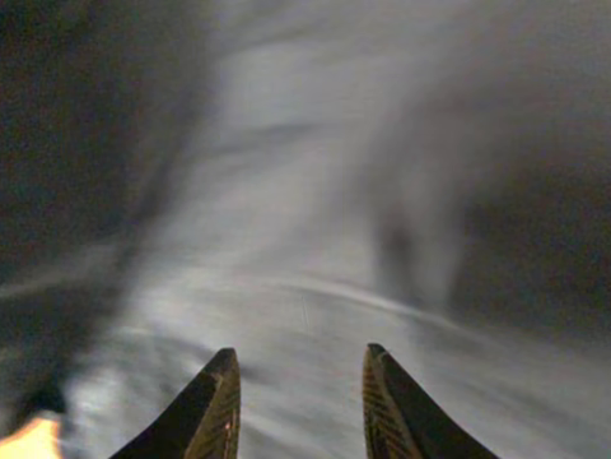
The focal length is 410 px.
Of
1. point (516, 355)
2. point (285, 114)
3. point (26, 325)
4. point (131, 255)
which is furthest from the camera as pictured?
point (26, 325)

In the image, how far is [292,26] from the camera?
0.153 metres

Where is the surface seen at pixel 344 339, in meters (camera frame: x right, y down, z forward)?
(0.014, 0.041, 0.154)

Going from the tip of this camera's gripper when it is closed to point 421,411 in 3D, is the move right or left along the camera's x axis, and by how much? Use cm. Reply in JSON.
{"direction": "right", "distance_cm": 2.1}

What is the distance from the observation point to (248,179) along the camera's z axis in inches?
6.41

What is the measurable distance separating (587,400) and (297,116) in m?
0.135

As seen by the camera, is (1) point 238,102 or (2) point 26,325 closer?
(1) point 238,102

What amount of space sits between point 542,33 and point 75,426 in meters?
0.255

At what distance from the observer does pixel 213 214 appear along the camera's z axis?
0.169 metres

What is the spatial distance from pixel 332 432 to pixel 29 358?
6.32 inches

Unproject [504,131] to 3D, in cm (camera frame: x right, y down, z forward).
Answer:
(6.4, -3.1, 13.3)

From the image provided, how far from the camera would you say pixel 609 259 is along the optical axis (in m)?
0.126

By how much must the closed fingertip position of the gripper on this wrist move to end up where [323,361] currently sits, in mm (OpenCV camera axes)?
(9, 16, 63)

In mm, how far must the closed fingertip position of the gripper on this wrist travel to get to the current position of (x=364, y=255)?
65

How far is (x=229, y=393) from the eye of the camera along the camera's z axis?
8.8cm

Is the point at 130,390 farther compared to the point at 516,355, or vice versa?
the point at 130,390

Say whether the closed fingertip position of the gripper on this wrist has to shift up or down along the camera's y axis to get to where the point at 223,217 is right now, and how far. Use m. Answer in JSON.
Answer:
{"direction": "up", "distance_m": 0.039}

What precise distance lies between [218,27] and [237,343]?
12.7 centimetres

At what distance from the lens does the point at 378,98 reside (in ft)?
0.475

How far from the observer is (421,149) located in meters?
0.141

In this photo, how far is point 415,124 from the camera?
0.464 ft

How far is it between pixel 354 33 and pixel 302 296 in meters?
0.098

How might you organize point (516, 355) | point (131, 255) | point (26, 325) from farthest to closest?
point (26, 325)
point (131, 255)
point (516, 355)

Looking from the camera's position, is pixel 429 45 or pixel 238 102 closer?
pixel 429 45

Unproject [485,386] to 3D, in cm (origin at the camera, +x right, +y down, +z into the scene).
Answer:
(6.1, 5.3, 14.0)

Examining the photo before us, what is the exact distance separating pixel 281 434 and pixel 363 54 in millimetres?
148

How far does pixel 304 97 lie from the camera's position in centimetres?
15.3
